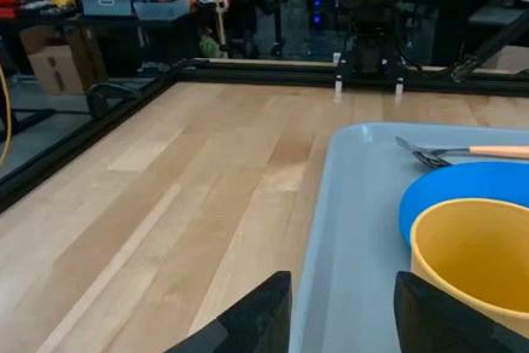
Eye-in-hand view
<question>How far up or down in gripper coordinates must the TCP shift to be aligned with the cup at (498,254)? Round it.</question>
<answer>Down 0.03 metres.</answer>
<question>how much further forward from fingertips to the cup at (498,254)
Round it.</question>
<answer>0.09 metres.</answer>
